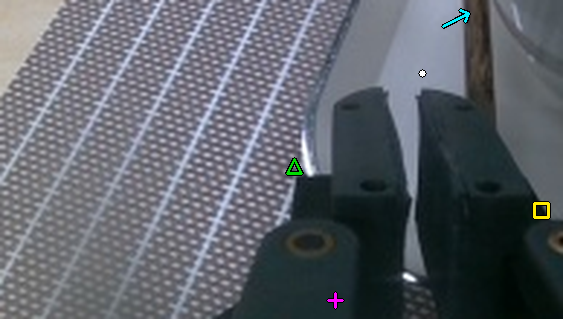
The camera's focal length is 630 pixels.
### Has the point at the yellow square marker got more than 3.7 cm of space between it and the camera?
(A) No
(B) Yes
B

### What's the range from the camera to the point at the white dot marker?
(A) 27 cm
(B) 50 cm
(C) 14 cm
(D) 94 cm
C

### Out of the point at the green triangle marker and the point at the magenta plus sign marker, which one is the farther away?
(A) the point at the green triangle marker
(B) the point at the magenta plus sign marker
A

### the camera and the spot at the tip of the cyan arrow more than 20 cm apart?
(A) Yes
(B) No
B

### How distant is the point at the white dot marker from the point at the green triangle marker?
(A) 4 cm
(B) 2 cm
A

